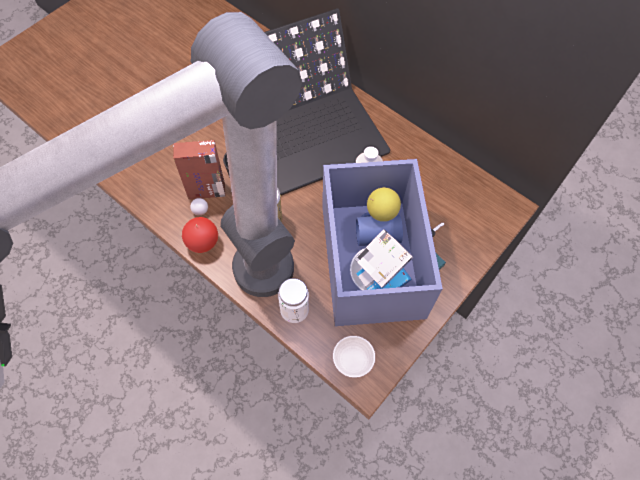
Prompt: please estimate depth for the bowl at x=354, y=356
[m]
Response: Approx. 1.21 m.

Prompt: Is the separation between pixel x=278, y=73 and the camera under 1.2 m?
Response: Yes.

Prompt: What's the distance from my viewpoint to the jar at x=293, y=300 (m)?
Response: Approx. 1.15 m.

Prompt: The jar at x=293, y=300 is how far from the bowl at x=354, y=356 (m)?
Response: Approx. 0.18 m.

